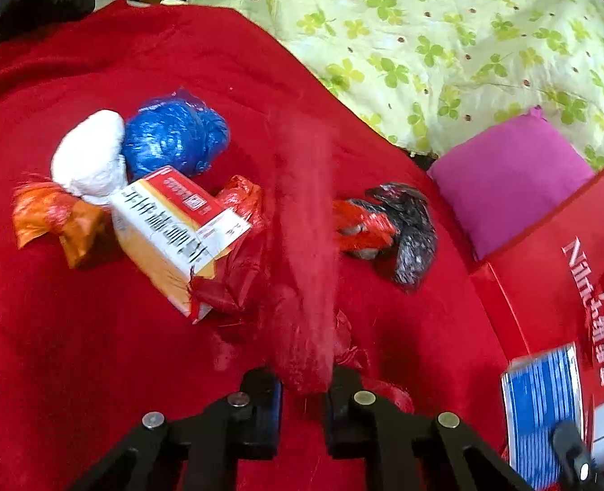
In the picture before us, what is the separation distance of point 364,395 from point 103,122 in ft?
0.653

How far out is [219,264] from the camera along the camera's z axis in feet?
0.427

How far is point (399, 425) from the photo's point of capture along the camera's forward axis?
60 millimetres

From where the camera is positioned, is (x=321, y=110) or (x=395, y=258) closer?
(x=395, y=258)

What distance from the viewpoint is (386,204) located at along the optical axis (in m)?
0.244

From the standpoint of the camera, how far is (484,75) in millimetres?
533

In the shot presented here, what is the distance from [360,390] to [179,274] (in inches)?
3.88

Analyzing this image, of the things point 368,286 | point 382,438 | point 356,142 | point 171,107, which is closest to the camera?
point 382,438

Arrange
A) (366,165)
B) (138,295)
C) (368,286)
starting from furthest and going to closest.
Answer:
(366,165), (368,286), (138,295)

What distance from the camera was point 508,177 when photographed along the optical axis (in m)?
0.405

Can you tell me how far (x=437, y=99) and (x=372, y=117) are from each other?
0.835ft

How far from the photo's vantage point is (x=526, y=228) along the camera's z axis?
1.063 feet

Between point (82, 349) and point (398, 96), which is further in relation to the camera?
point (398, 96)

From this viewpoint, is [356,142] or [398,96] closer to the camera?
[356,142]

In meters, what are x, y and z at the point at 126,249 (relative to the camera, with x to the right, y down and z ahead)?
(-0.109, 0.000, 0.148)

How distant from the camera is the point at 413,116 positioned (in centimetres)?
68.0

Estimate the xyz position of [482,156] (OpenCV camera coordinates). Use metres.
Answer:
(0.377, -0.198, 0.470)

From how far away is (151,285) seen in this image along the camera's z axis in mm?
150

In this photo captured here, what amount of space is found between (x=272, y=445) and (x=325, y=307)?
4.9 cm

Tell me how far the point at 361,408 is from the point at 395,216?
20.0cm

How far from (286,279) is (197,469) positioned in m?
0.068

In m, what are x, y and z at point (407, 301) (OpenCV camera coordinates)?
(0.103, 0.053, 0.252)

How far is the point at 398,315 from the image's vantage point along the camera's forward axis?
0.768 feet
